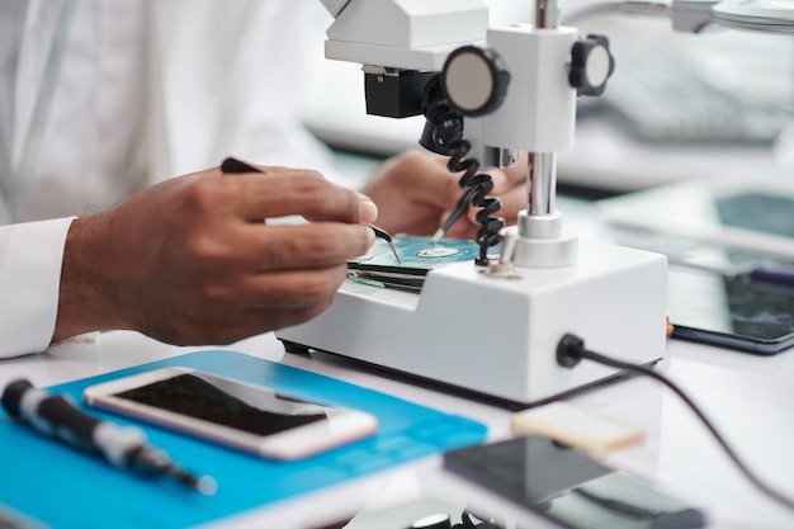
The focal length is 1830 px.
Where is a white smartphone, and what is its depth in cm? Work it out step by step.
Location: (232, 412)
Edge pixels: (88, 387), (372, 433)
Apparent size = √((372 − 88)² + (433 − 387)²) = 288 px
Real size ≈ 13.4 cm
Depth = focal length × real size / apparent size = 1830 × 13.4 / 288 = 85.1 cm
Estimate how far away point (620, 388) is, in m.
0.93
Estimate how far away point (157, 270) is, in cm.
90.1
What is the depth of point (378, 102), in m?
0.97
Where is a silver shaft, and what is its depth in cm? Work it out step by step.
Location: (542, 183)
Edge pixels: (540, 215), (543, 152)
Apparent size = √((543 − 540)² + (215 − 152)²) = 63 px
Real size ≈ 3.1 cm
Depth = focal length × real size / apparent size = 1830 × 3.1 / 63 = 90.0 cm
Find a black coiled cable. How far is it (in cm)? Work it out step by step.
Location: (471, 178)
Edge pixels: (428, 83), (487, 263)
Apparent size = √((487 − 428)² + (263 − 83)²) = 189 px
Real size ≈ 9.8 cm
Depth = focal length × real size / apparent size = 1830 × 9.8 / 189 = 94.9 cm
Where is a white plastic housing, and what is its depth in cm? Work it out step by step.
Location: (505, 321)
Edge pixels: (280, 336), (665, 310)
Apparent size = √((665 − 280)² + (336 − 310)²) = 386 px
Real size ≈ 19.1 cm
Depth = focal length × real size / apparent size = 1830 × 19.1 / 386 = 90.6 cm
